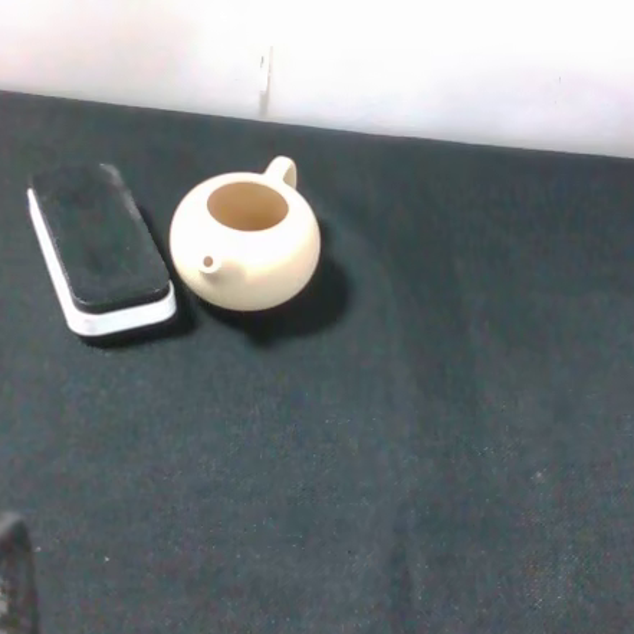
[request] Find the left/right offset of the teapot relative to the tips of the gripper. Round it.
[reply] Left 5 centimetres
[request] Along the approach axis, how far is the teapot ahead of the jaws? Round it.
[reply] 35 centimetres
